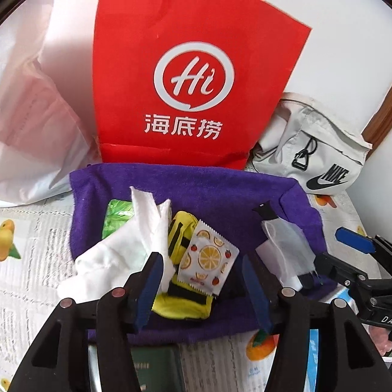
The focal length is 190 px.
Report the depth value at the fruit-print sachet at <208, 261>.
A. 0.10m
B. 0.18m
B
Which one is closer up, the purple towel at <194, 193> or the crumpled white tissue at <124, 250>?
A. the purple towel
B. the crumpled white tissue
B
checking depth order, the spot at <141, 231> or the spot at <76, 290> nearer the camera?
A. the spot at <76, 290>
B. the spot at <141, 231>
A
